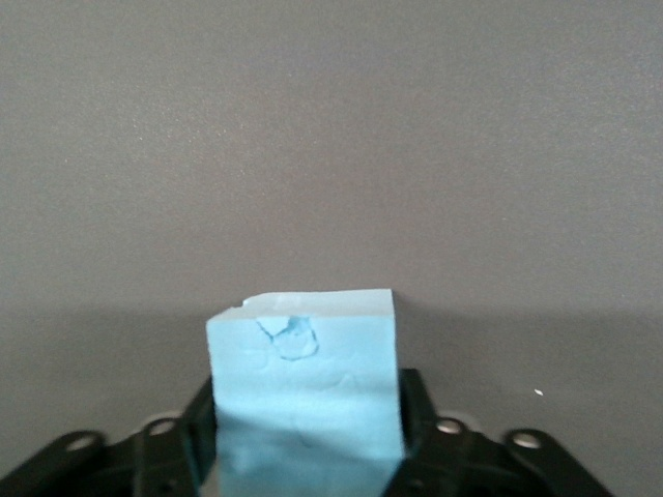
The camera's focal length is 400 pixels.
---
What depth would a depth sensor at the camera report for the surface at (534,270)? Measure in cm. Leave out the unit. 17.4
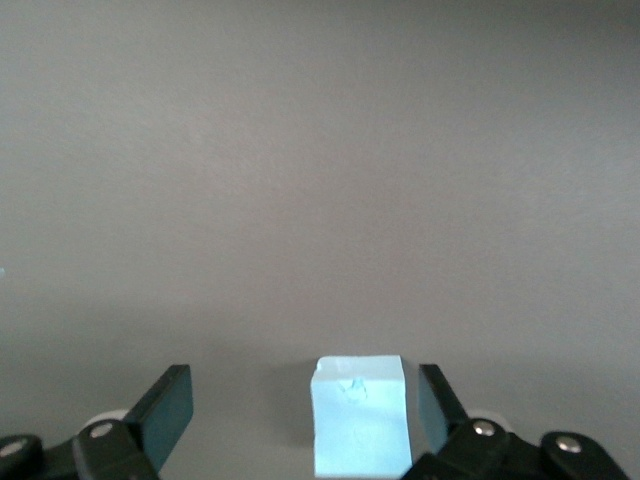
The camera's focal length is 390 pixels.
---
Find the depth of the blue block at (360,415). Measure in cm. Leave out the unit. 23.2
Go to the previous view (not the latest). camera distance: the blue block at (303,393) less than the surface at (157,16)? Yep.
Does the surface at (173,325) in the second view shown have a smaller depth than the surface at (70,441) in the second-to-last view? Nope.
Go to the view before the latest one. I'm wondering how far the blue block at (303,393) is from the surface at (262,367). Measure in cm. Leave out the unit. 1.6
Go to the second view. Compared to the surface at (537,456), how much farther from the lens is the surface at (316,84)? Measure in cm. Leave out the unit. 20.5
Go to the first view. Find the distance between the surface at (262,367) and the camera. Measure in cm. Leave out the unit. 12.9
